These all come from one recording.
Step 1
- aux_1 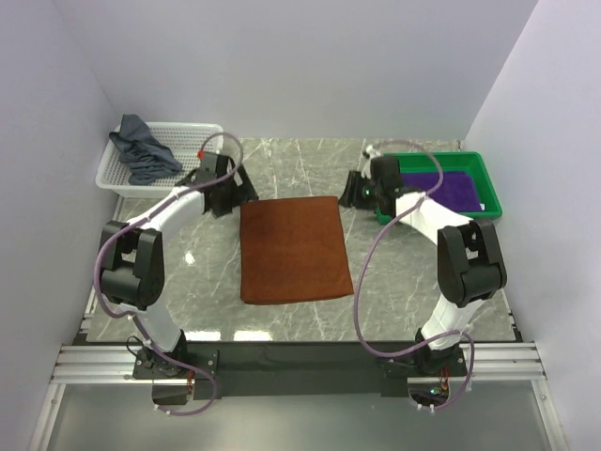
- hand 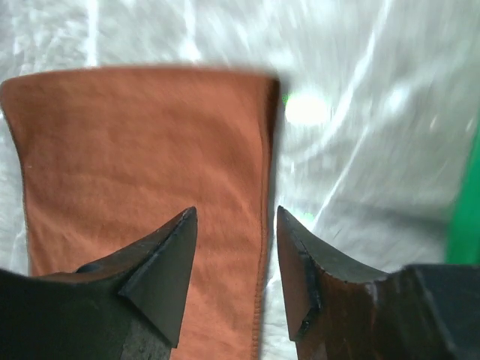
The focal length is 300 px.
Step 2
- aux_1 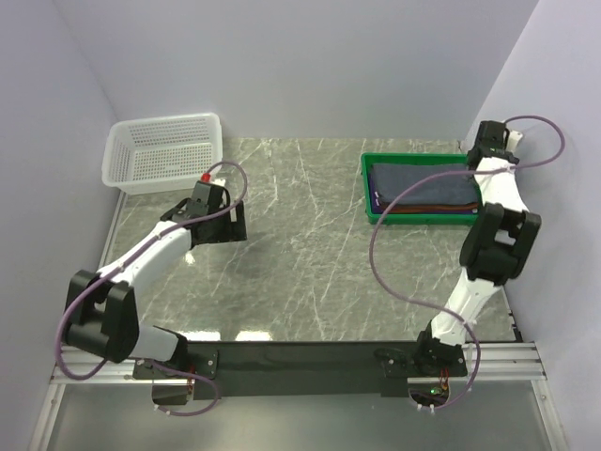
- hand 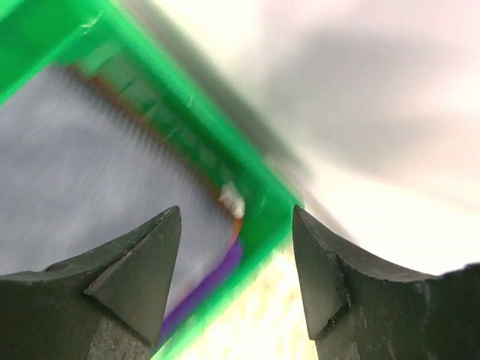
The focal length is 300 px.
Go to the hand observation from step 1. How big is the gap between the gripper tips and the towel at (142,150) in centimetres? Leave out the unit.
14.9
